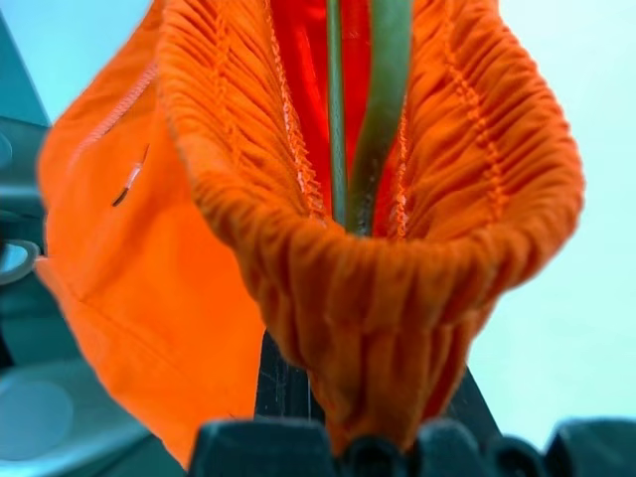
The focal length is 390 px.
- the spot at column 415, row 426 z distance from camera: 8 cm.
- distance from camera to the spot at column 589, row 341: 23 cm.
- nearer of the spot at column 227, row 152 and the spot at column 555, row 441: The spot at column 555, row 441.
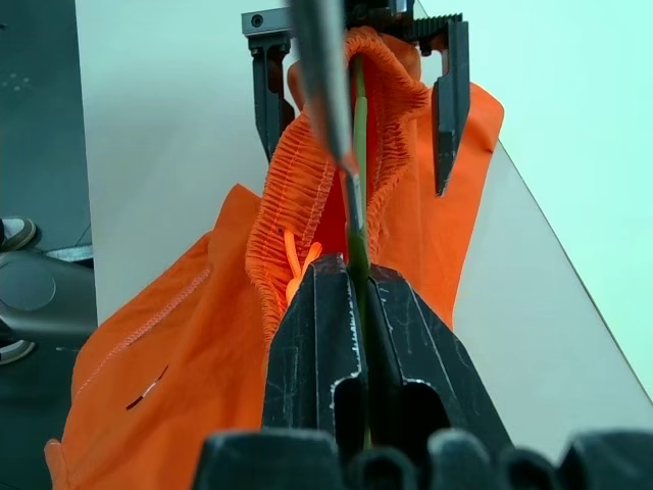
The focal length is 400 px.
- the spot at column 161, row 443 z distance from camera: 23 cm.
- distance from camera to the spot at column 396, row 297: 7 cm.
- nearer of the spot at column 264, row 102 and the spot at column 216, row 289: The spot at column 264, row 102.
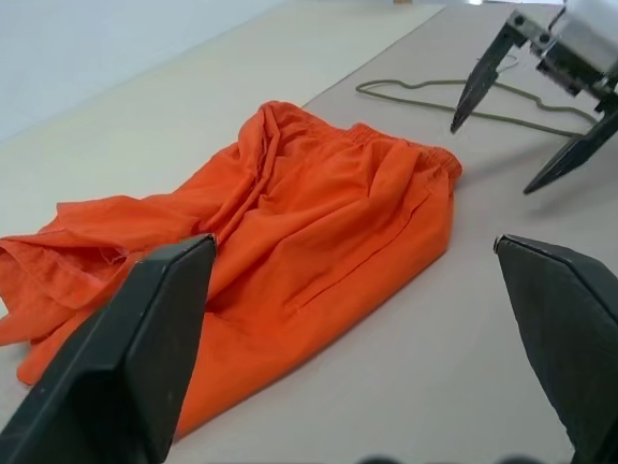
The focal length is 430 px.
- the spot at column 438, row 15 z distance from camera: 71 cm.
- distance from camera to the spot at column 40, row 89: 64 cm.
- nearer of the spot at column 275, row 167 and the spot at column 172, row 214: The spot at column 172, row 214.
